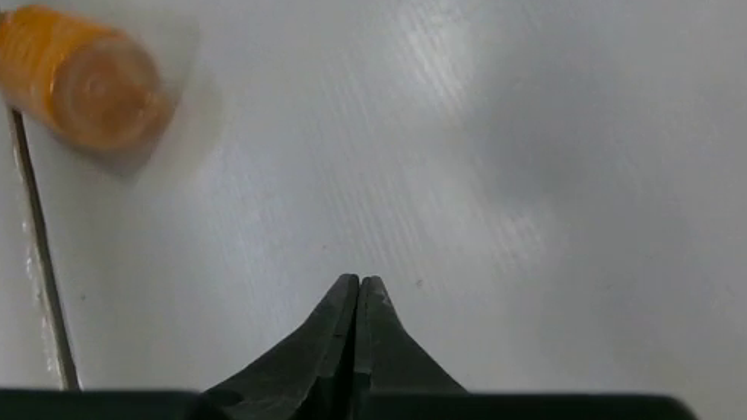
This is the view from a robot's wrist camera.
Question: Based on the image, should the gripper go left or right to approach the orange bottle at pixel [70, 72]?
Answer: Left

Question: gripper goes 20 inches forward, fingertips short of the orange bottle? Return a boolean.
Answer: False

